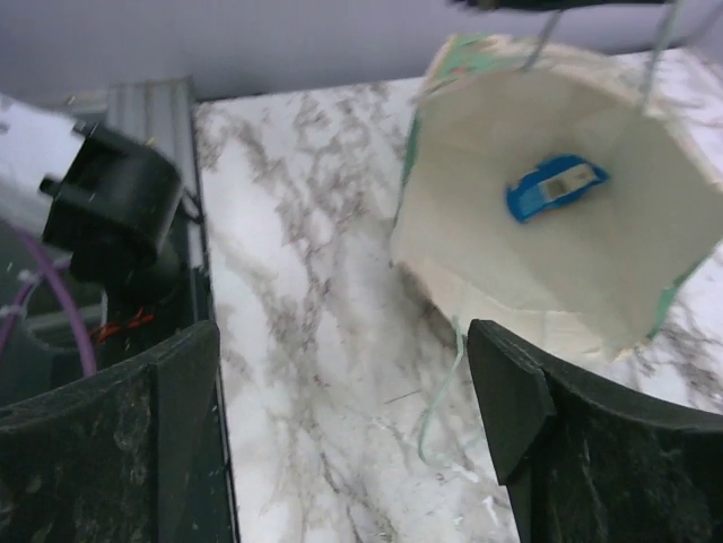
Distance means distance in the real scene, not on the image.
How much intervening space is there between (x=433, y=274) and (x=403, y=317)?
0.046 metres

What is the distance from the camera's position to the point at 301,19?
515mm

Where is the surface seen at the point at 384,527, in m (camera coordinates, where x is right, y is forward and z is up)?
(0.015, 0.307, -0.177)

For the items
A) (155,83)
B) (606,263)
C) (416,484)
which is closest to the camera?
(416,484)

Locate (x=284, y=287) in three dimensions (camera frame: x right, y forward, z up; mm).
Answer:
(-72, 401, -13)

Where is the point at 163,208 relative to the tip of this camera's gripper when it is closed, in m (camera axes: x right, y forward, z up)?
(-0.128, 0.149, 0.062)

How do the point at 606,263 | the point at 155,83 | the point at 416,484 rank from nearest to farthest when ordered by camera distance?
the point at 416,484
the point at 606,263
the point at 155,83

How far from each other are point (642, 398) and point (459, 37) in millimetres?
391

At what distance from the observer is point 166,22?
0.482 m

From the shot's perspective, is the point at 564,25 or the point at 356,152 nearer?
the point at 356,152

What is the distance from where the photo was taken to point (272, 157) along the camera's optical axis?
484mm

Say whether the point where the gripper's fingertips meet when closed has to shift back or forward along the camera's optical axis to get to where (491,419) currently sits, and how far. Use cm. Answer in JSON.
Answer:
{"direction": "back", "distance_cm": 2.3}

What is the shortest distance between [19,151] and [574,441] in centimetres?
31.2

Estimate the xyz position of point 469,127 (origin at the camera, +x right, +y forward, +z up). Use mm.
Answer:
(111, 464, 153)

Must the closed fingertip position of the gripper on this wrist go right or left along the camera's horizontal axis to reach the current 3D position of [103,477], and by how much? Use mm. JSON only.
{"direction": "left", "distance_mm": 41}

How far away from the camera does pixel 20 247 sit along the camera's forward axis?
0.400 m

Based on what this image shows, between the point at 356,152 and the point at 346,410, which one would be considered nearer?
the point at 346,410

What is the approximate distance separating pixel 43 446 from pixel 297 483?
0.282 meters

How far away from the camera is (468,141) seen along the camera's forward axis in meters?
0.477

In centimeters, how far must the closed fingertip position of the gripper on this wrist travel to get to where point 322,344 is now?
23.2

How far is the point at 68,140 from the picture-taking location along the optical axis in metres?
0.273

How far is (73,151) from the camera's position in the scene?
0.273 meters

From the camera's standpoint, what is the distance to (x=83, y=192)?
26.3 centimetres

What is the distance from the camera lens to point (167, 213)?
304mm

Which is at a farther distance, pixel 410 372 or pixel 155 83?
pixel 155 83

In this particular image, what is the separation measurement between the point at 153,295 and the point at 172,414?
0.281 metres

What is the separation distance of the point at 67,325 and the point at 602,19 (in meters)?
0.748
